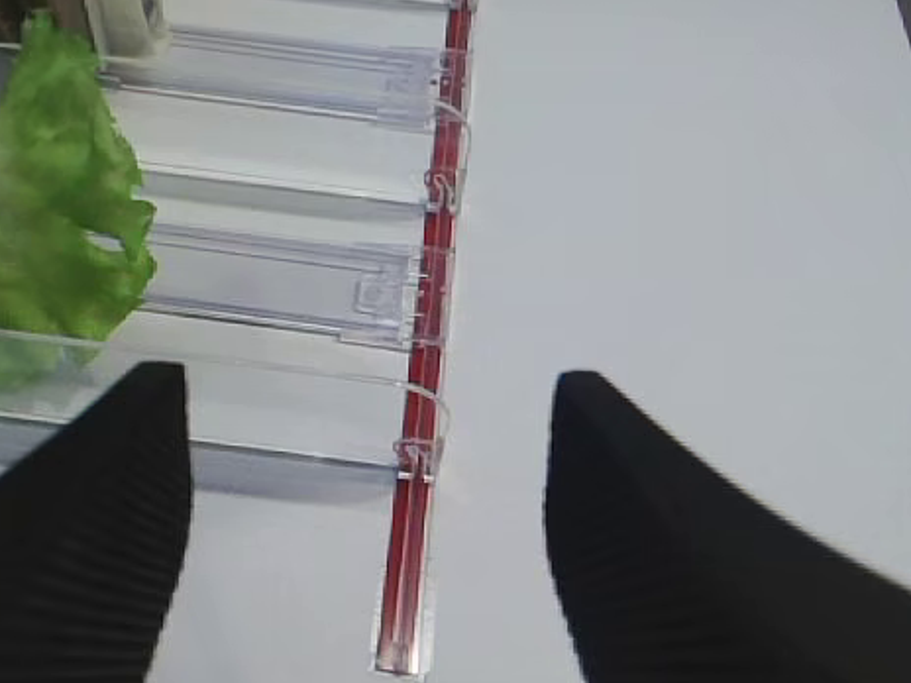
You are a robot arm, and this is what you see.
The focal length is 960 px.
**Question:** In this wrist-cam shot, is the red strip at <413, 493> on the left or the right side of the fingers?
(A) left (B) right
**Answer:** B

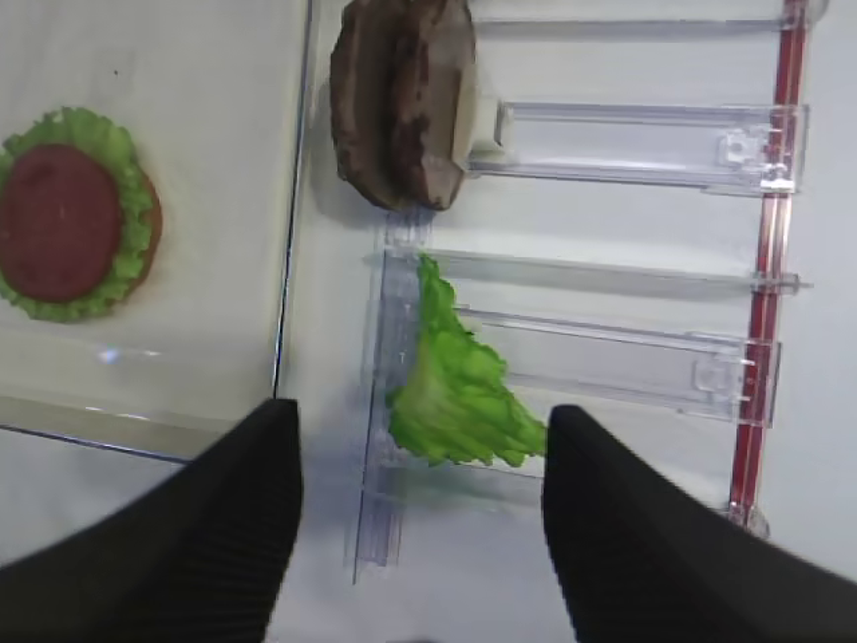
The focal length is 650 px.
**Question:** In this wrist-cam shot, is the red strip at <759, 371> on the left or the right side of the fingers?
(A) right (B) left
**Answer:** A

